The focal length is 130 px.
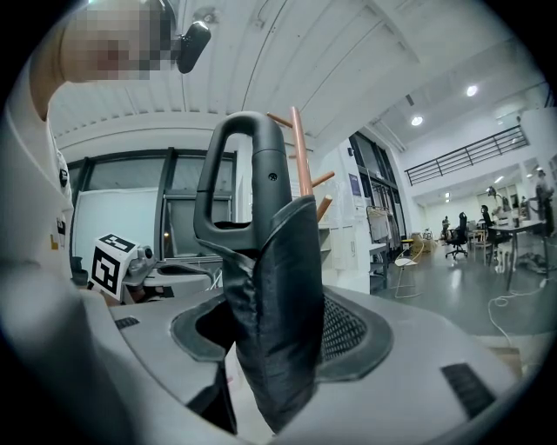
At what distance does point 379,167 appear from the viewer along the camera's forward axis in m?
4.10

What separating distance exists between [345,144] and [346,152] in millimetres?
254

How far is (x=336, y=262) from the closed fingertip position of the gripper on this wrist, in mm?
1315

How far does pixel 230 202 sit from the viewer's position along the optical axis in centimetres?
163.0

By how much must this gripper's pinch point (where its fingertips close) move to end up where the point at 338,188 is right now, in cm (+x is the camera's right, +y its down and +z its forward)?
(74.7, -46.9, 143.7)

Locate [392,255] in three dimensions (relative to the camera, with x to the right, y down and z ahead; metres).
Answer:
(3.526, 1.065, 3.285)

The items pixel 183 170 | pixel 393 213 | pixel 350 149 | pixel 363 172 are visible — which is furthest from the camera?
pixel 393 213

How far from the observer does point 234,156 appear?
5.919 feet

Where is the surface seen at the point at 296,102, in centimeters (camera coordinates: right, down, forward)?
(20.1, -147.7, 129.9)

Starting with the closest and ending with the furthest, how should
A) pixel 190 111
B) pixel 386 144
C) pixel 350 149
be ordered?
1. pixel 190 111
2. pixel 350 149
3. pixel 386 144

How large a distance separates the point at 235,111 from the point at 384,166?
5.58 metres

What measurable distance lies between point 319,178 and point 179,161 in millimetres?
2120

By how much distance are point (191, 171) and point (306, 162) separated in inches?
76.04

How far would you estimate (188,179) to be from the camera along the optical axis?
62.47 inches

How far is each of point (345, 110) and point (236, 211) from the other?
78.38 inches

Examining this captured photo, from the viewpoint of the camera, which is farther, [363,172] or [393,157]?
[393,157]

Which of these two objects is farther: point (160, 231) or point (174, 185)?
point (174, 185)

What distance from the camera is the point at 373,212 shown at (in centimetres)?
241.0

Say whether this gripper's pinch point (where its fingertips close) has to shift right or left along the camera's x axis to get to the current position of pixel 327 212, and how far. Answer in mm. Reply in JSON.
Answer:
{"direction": "right", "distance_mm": 507}

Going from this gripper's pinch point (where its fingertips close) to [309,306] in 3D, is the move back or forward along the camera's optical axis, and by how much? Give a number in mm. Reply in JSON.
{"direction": "back", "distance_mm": 34}

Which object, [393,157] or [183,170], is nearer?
[183,170]

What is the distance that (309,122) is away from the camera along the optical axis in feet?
5.34

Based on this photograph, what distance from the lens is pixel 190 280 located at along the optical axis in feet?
0.54

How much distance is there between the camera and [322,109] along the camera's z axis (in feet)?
4.58

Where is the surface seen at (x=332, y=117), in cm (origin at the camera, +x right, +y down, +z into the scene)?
(74.6, -149.2, 152.4)

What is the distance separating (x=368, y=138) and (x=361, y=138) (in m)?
0.55

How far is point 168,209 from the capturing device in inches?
52.83
